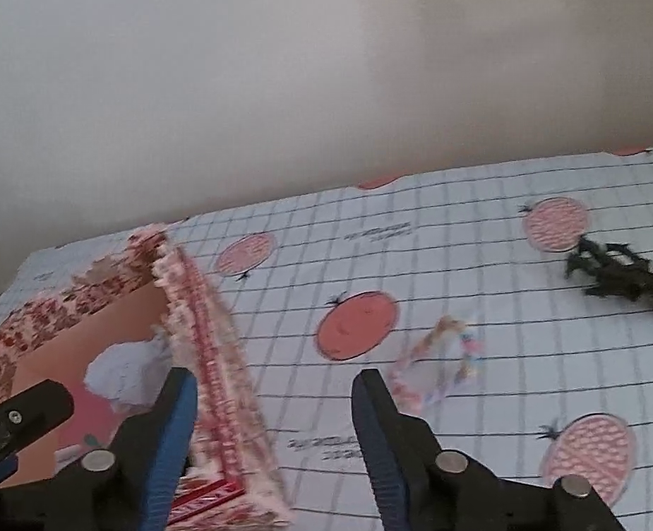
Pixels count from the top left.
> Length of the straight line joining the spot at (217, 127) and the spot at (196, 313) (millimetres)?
Roughly 335 mm in a straight line.
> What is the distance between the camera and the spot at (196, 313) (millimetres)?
Around 287 mm.
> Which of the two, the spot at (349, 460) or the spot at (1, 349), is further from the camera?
I think the spot at (1, 349).
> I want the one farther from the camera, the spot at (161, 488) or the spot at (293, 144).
The spot at (293, 144) lies farther out.
